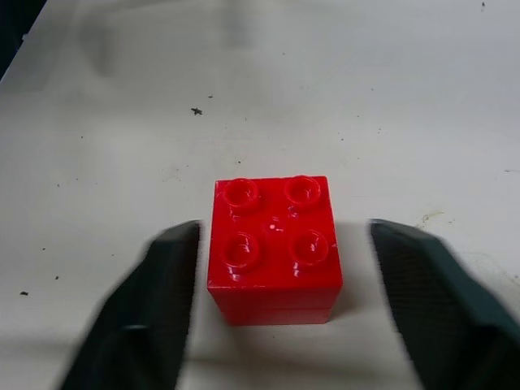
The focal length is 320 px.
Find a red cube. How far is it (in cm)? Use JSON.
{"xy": [275, 268], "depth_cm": 8.3}
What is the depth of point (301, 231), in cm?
8.5
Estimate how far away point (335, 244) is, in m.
0.08
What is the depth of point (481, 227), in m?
0.12
